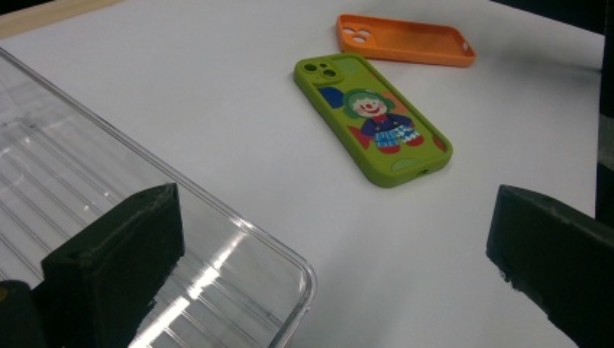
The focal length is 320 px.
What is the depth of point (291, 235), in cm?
19.4
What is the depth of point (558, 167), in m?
0.263
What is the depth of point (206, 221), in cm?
19.3
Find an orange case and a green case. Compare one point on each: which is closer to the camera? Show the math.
Orange case: pixel (374, 36), depth ≈ 35.9 cm
Green case: pixel (400, 148), depth ≈ 23.7 cm
Depths: 23.7 < 35.9
Closer to the camera: green case
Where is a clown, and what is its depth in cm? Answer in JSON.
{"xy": [387, 128], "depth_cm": 25.0}
